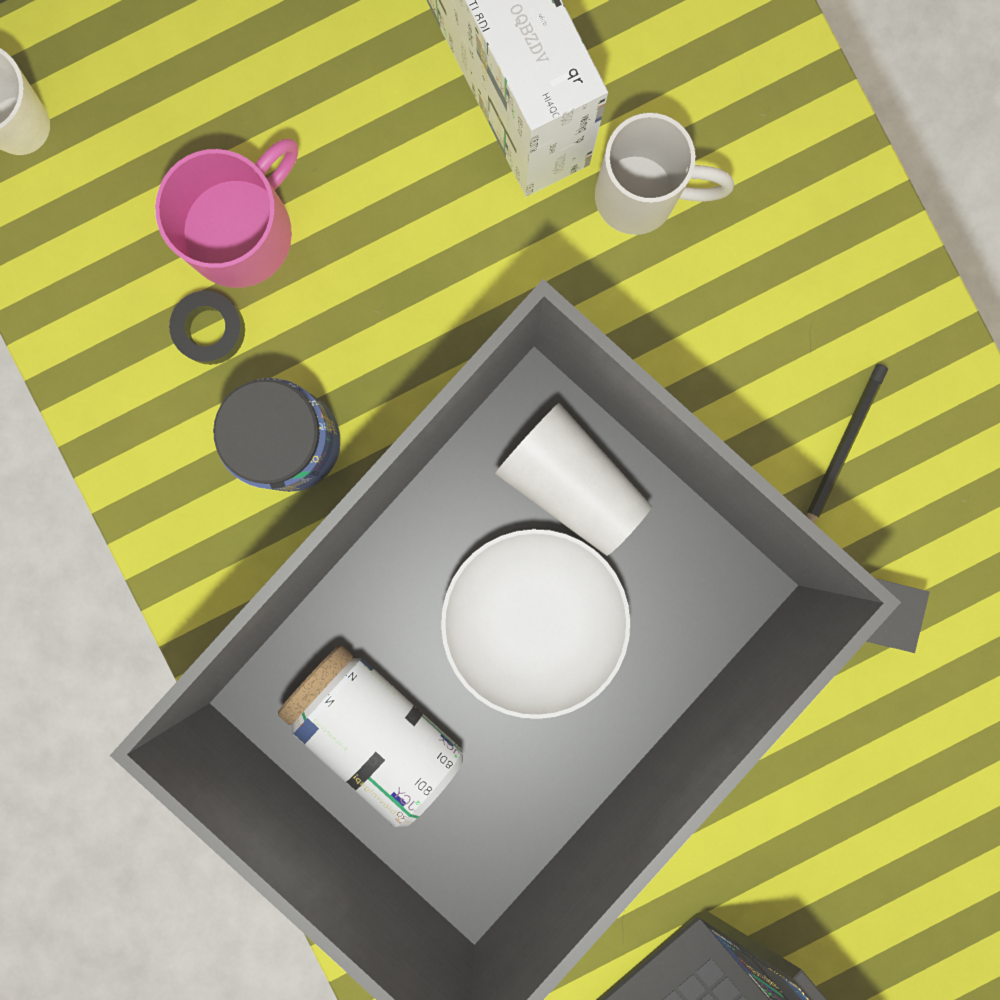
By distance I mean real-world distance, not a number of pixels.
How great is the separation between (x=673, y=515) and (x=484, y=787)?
264mm

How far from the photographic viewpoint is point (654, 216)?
3.050 ft

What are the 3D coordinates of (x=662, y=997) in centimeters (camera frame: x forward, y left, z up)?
(96.0, -12.8, -39.1)

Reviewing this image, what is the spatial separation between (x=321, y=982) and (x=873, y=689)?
3.246 ft

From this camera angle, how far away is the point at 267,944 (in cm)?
164.2

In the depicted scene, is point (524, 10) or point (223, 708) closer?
point (524, 10)

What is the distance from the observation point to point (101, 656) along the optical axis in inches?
64.93

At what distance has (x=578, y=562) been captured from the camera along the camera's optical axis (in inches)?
37.65

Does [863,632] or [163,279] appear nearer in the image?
[863,632]

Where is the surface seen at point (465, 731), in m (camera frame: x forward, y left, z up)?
(0.973, 0.027, -0.184)

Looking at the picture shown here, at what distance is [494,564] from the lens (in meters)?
0.959

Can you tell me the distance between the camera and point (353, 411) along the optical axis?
3.216 feet

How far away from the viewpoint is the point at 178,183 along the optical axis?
0.928 metres

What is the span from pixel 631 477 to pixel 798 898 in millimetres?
361

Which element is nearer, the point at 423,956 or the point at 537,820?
the point at 423,956

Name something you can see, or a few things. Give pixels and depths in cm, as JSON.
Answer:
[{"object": "jar", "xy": [276, 435], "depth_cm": 86.9}]

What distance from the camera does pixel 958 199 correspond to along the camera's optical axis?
5.453ft

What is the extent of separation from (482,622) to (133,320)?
1.216 feet
